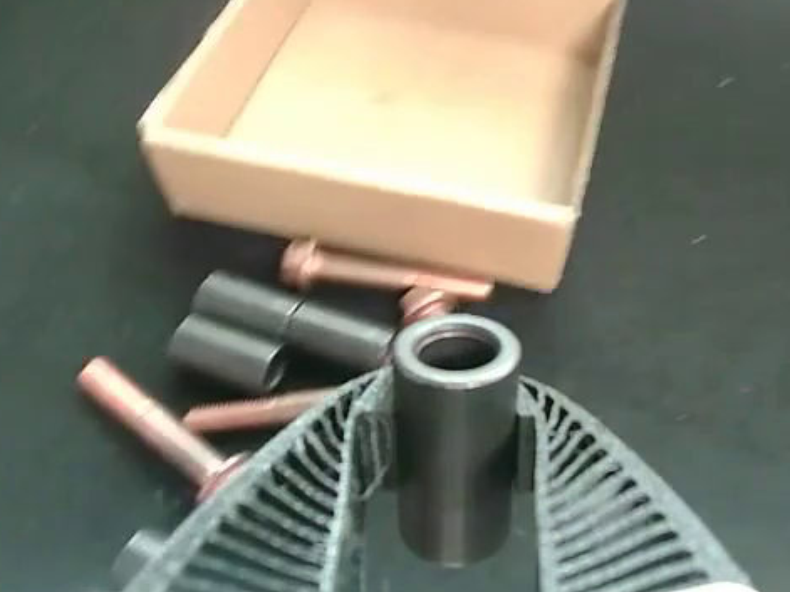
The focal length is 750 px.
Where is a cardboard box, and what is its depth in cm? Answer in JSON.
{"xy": [369, 217], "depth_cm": 26.9}
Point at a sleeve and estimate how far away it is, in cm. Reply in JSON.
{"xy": [453, 435], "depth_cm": 11.8}
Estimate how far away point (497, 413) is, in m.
0.119
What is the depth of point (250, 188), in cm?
27.4
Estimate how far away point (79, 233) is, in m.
0.289
